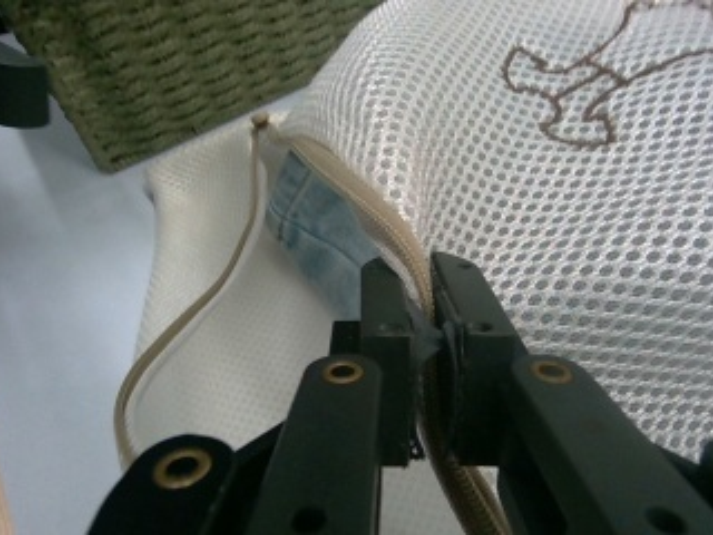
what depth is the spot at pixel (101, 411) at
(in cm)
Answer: 22.5 cm
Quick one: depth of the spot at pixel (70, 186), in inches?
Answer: 12.1 in
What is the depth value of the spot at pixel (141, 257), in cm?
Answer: 27.4 cm
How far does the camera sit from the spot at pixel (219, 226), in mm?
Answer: 274 mm
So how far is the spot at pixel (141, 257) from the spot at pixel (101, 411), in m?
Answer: 0.087 m
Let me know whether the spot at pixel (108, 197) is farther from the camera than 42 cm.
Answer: no
